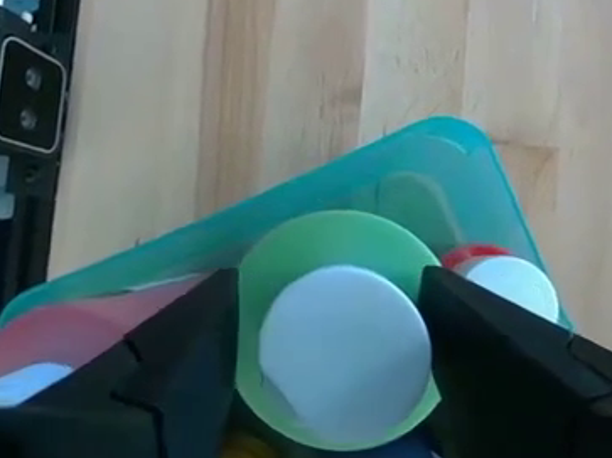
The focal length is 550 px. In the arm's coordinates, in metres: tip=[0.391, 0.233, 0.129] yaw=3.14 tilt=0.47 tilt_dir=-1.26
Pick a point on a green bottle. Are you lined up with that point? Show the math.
Green bottle: at (341, 351)
Spot straight below the gripper: (343, 294)
Gap right in the picture ≈ 0.001 m
Gap up in the picture ≈ -0.009 m
Picture right, in the arm's axes = (cos(yaw), sin(yaw)) = (cos(3.14), sin(3.14)) = (-1.000, 0.002)
Picture up, in the arm's axes = (-sin(yaw), cos(yaw)) = (-0.002, -1.000)
Move = gap right × picture right + gap up × picture up = 0.001 × (-1.000, 0.002) + (-0.009) × (-0.002, -1.000) = (-0.001, 0.009) m
New position = tip + move = (0.391, 0.233) + (-0.001, 0.009) = (0.390, 0.242) m
Length of the move = √((-0.001)² + 0.009²) = 0.009 m
Lined up (within 0.02 m)? 0.009 < 0.02, so yes
